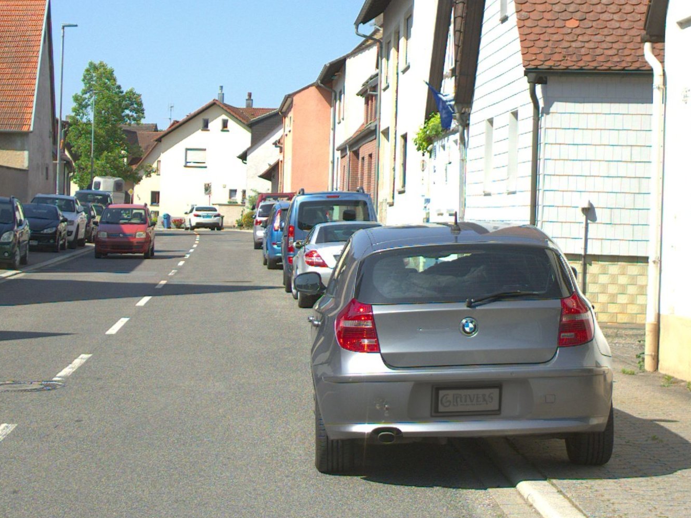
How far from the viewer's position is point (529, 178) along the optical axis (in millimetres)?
26212

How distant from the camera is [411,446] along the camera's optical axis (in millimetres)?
10324

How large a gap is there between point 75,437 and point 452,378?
3414 mm

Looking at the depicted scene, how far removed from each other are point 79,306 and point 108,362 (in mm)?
9214

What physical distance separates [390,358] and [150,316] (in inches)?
595

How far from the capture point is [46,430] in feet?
40.8

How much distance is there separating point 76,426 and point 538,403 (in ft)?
13.7

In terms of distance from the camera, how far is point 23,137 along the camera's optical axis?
259 ft

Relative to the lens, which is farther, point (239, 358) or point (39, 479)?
point (239, 358)

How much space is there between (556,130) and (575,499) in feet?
47.2

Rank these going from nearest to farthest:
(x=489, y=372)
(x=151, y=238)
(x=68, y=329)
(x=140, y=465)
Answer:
(x=489, y=372)
(x=140, y=465)
(x=68, y=329)
(x=151, y=238)

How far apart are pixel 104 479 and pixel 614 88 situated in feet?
46.1

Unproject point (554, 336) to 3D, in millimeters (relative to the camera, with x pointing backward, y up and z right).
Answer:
(-9789, -419, 1135)

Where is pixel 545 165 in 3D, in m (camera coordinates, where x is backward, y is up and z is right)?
(-24.35, 1.26, 2.71)

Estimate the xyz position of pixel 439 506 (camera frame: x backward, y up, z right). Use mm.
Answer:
(-9449, -1294, 495)

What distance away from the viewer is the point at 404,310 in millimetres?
9836

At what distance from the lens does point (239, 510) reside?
937 cm

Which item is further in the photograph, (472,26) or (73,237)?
(73,237)

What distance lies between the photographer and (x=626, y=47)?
23.3m

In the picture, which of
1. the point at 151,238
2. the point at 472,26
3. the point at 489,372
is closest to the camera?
the point at 489,372

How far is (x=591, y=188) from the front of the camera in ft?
75.9

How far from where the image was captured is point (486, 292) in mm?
9910

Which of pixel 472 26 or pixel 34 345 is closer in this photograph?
pixel 34 345
